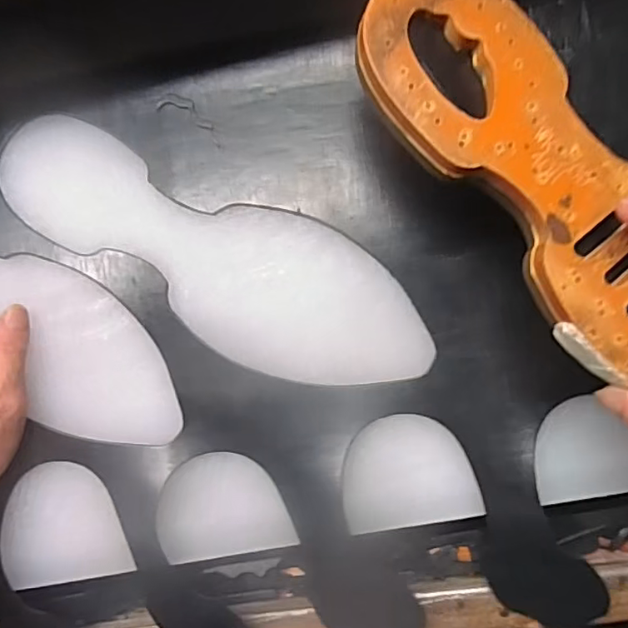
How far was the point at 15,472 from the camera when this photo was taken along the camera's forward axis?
33.4cm

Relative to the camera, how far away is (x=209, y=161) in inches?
13.58

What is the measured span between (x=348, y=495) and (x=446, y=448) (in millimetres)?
65

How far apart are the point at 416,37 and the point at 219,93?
0.131 metres

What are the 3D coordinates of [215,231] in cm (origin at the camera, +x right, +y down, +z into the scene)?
(-6.2, -5.0, 34.2)

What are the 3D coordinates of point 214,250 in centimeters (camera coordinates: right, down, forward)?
(-6.2, -3.9, 34.1)

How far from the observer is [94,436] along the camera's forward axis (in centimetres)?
33.4

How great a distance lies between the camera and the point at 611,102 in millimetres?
342

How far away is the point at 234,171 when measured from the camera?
34.4 cm

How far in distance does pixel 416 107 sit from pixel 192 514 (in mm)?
261

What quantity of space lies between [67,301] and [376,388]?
20.2 centimetres

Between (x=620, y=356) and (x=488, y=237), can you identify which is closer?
(x=620, y=356)

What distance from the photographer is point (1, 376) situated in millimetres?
320

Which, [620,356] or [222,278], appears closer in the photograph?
[620,356]

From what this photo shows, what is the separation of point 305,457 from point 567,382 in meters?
0.160

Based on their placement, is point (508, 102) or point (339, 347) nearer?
point (508, 102)

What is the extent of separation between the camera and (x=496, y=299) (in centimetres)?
33.0

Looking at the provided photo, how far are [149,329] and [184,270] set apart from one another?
0.043 m

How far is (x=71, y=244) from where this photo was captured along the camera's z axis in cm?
34.6

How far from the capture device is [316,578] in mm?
358

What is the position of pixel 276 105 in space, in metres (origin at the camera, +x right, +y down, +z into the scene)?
(-0.024, -0.128, 0.347)
